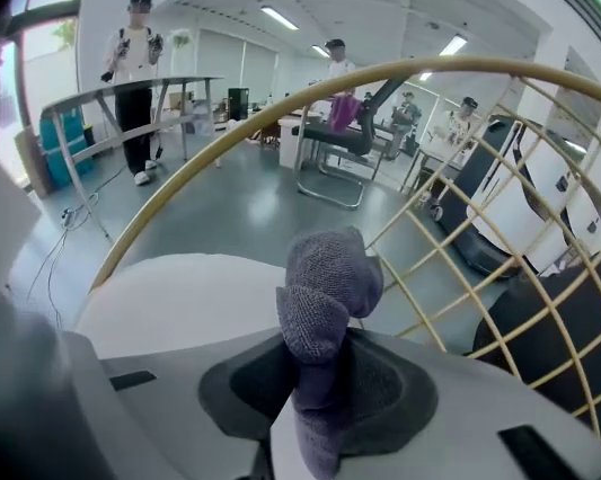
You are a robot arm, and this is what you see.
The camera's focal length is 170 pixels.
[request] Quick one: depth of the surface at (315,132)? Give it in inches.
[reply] 36.1
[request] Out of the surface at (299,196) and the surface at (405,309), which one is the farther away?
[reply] surface at (299,196)
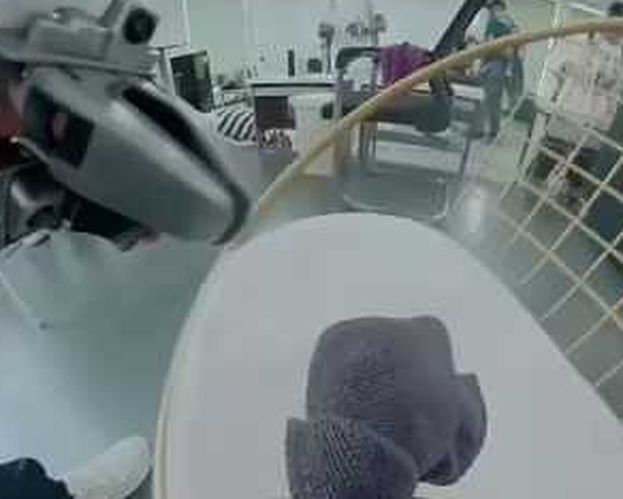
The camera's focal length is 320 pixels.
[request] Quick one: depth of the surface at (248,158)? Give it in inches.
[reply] 86.5
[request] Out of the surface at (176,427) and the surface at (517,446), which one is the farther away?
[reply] surface at (176,427)
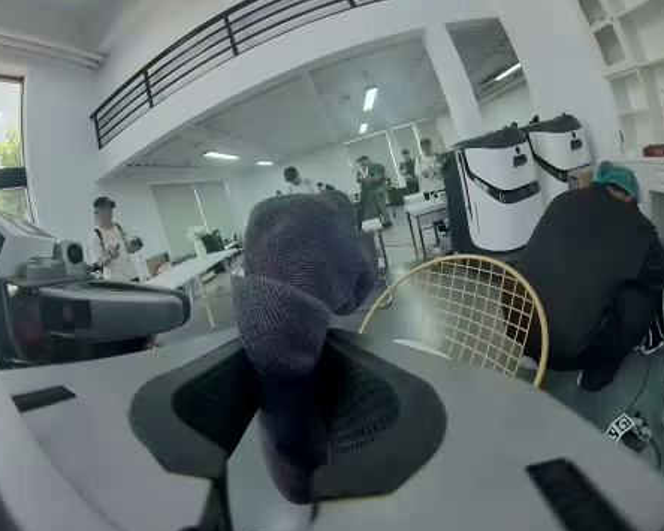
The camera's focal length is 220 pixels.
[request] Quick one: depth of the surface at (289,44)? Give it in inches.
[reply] 65.8
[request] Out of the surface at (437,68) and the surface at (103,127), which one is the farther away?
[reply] surface at (103,127)
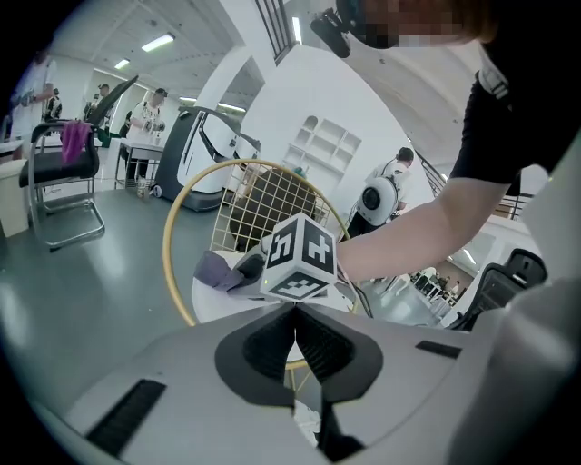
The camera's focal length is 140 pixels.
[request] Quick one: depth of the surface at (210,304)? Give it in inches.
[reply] 7.6
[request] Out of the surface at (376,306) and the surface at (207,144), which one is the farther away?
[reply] surface at (376,306)
